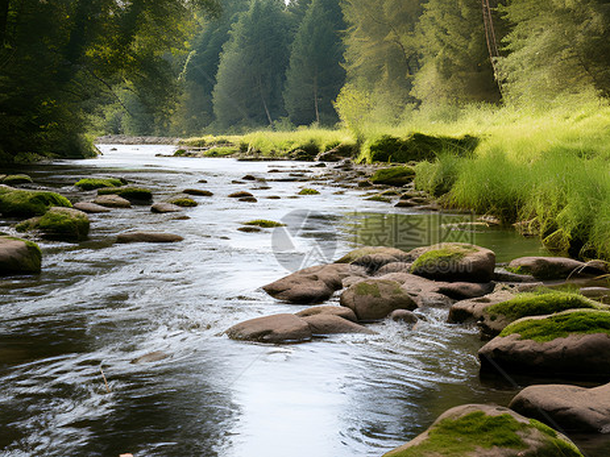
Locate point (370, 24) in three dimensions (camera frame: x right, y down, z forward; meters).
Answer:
(4.53, -13.82, 46.27)

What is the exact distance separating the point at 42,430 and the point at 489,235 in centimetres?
736

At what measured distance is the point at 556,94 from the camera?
23121 millimetres

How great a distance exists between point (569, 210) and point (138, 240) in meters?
5.68

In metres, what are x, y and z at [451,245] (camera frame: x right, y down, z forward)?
(1.61, 0.19, 7.34)

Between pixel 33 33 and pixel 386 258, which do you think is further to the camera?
pixel 33 33

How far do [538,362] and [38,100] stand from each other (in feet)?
68.0

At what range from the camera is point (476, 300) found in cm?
581

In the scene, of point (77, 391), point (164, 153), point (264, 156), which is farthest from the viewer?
point (164, 153)

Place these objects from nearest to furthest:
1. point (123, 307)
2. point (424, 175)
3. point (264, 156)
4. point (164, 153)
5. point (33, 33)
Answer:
1. point (123, 307)
2. point (424, 175)
3. point (33, 33)
4. point (264, 156)
5. point (164, 153)

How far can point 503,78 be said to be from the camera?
90.6ft

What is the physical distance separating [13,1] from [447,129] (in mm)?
14246

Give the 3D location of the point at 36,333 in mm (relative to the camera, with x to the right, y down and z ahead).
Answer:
(-1982, 788, 5289)

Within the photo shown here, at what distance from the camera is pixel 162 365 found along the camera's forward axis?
4710 mm

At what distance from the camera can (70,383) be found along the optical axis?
4.28 m

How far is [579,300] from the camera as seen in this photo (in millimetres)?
4932

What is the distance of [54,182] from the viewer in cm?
1696

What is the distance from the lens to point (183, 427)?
368cm

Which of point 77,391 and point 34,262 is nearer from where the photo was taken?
point 77,391

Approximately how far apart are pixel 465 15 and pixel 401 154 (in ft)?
46.7

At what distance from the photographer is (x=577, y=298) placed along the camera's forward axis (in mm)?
4979

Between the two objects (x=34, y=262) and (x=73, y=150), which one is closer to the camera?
(x=34, y=262)

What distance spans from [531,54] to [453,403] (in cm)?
2210
